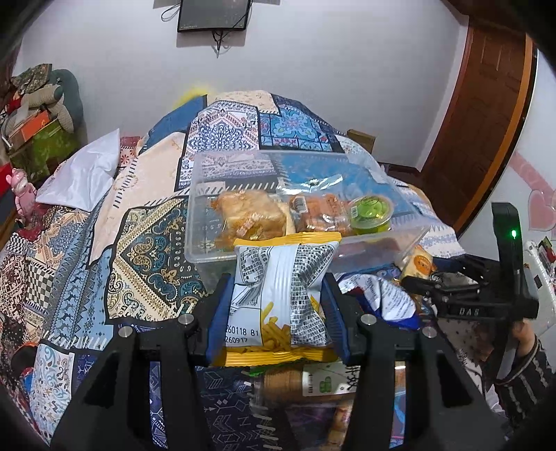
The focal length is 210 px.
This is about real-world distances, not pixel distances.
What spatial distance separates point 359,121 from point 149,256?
66.43 inches

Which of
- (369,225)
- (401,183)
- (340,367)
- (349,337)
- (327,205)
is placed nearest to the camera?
(349,337)

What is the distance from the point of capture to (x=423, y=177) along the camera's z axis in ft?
5.980

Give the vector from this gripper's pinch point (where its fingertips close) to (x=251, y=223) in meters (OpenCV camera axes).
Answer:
(-0.019, -0.035, 0.022)

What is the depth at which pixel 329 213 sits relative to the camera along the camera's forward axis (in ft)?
0.730

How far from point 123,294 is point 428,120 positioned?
2.342m

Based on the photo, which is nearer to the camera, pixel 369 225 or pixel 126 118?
pixel 369 225

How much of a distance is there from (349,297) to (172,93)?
56.80 inches

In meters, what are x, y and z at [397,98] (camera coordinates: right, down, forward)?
(0.959, -1.024, 1.315)

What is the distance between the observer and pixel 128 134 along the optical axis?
43.36 inches

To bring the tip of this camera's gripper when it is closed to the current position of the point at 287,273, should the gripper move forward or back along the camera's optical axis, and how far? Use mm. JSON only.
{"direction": "back", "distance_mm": 29}

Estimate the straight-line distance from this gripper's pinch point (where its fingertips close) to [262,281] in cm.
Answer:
3.3

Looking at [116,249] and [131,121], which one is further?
[131,121]

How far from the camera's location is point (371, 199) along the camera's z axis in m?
0.228

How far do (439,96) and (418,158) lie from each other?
0.728 m

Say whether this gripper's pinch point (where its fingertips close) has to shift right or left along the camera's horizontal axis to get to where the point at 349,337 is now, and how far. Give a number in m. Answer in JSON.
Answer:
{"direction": "right", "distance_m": 0.026}

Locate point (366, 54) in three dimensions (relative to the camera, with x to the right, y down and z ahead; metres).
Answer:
(0.611, -1.181, 1.037)

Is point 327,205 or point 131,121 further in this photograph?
point 131,121

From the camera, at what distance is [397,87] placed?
124.7 cm

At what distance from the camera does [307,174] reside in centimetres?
36.1

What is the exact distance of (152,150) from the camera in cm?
36.1

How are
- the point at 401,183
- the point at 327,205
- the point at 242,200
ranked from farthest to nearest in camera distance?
the point at 401,183
the point at 327,205
the point at 242,200

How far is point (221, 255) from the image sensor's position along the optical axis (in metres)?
0.150

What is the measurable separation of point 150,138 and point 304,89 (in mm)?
1103

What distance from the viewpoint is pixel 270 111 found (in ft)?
1.713

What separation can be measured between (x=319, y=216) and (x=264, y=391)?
0.562ft

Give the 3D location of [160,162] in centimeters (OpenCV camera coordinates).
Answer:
(-22.6, -11.6, 35.0)
